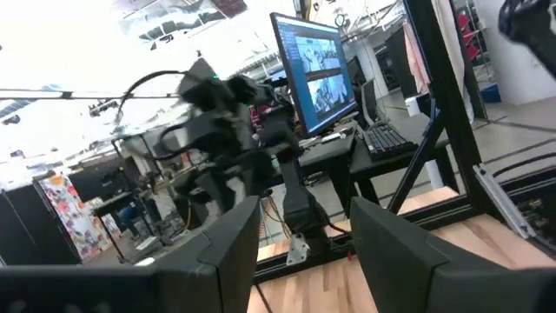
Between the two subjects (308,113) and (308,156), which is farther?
(308,156)

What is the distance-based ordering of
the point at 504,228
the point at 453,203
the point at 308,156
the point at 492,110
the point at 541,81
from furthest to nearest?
the point at 492,110 > the point at 541,81 > the point at 308,156 > the point at 453,203 > the point at 504,228

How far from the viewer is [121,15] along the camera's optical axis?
3600mm

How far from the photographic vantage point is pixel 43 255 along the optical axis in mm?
4009

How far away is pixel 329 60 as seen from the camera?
1232 millimetres

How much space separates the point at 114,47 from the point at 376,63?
398.6cm

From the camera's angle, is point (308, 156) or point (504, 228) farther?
point (308, 156)

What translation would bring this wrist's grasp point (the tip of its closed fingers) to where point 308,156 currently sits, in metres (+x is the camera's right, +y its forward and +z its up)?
(0.103, 1.024, 0.031)

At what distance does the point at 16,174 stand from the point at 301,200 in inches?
206.01

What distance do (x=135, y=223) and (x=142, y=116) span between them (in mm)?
1769

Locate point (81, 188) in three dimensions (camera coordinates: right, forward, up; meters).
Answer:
(-2.555, 3.573, -0.373)

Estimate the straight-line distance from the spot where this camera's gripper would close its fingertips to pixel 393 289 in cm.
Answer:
4.4

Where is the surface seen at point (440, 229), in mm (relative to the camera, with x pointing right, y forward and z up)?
(333, 581, -147)

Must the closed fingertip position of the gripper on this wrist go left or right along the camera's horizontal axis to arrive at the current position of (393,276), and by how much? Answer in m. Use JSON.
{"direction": "right", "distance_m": 0.020}

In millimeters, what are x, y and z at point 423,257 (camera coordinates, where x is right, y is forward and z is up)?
(31, 62, -22)

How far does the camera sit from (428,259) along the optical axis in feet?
0.199

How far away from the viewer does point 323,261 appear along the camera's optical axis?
0.643 metres

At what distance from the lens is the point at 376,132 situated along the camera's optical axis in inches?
48.66

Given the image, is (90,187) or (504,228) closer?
(504,228)

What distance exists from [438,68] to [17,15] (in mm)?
3938

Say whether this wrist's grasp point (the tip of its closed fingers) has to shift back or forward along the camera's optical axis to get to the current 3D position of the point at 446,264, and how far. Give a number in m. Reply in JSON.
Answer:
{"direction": "back", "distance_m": 0.051}

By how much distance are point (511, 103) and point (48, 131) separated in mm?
6696

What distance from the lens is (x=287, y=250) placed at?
0.745 m

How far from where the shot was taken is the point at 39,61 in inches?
122.27

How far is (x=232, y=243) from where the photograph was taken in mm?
68

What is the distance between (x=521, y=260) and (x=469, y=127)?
24.3cm

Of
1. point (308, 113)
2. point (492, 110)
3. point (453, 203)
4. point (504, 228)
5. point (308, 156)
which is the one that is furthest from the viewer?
point (492, 110)
